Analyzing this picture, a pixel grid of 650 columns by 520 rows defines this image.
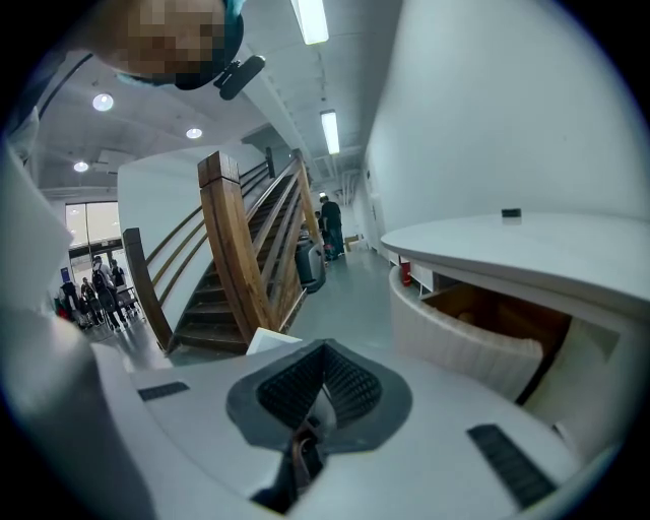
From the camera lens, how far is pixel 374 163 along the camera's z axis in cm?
213.0

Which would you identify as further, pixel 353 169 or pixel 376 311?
pixel 353 169

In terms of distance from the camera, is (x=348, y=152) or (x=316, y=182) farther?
(x=316, y=182)

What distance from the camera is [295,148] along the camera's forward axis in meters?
2.229

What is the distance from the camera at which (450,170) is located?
26.53 inches

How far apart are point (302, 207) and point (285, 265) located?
1.249m

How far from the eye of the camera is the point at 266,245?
1341 millimetres

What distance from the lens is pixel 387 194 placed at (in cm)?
194.4

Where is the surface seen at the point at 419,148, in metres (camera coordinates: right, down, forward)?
(0.709, -0.875, 0.901)

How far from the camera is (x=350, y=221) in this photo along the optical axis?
5.541 meters

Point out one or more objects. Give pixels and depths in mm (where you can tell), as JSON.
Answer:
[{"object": "wooden staircase", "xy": [245, 258], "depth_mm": 699}, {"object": "open drawer", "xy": [472, 340]}]

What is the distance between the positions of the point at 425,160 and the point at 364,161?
222.8cm

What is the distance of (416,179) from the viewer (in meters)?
1.097

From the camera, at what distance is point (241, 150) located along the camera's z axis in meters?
2.804

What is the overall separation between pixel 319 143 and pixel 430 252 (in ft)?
10.829

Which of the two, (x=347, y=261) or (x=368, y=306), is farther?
(x=347, y=261)

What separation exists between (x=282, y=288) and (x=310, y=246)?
810 millimetres

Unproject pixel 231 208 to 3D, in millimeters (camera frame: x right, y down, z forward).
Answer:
(-449, -258, 630)
